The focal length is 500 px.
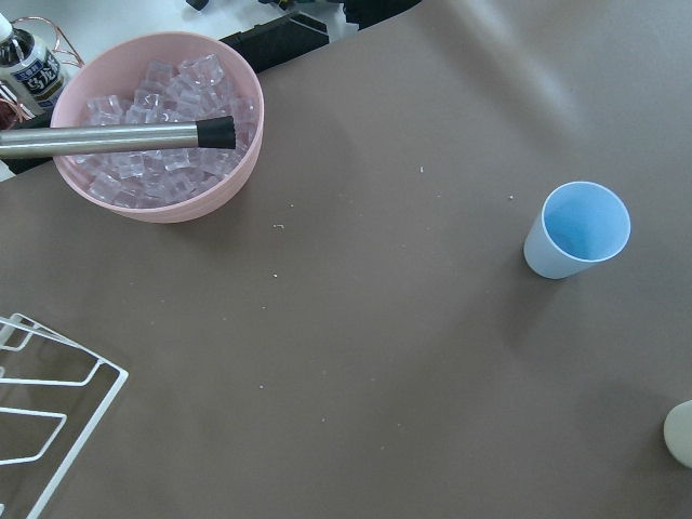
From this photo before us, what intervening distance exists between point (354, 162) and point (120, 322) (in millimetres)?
285

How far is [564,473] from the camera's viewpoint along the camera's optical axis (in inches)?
17.82

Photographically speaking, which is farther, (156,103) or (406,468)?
(156,103)

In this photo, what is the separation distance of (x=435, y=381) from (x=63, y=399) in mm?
336

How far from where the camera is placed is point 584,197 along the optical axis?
1.499 feet

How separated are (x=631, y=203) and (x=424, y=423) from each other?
0.333 m

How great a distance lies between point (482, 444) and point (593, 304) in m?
0.184

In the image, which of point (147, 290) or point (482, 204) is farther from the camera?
point (482, 204)

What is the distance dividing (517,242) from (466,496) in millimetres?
253

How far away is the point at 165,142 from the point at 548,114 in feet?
1.385

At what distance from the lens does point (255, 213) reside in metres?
0.518

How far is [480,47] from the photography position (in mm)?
608

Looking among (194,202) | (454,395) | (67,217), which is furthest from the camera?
(67,217)

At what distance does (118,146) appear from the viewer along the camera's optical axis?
426mm

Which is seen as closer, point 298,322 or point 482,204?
point 298,322

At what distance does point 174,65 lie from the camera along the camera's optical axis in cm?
49.8

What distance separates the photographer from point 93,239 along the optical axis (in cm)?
49.8

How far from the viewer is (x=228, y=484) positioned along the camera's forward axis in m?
0.431

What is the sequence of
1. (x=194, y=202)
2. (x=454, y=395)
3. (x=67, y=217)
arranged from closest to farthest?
(x=194, y=202), (x=454, y=395), (x=67, y=217)

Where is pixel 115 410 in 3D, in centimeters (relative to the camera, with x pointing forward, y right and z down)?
(44.6, -20.5, 13.1)

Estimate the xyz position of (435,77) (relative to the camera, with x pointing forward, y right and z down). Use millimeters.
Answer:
(589, 104, -217)

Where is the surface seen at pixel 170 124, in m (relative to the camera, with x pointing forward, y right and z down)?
(0.429, -0.150, -0.118)

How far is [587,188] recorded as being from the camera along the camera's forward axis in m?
0.446
